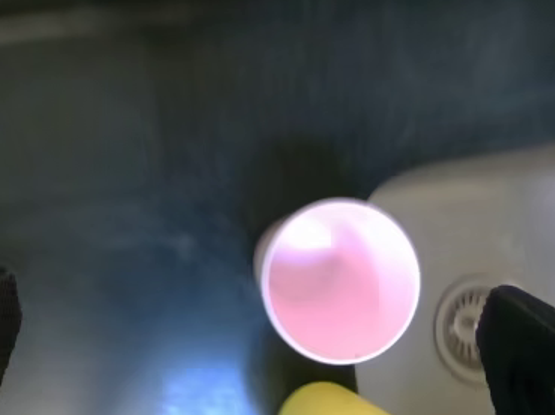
The straight-line distance between the gripper tips and the yellow cup seen at <322, 406> is 7.5 inches.
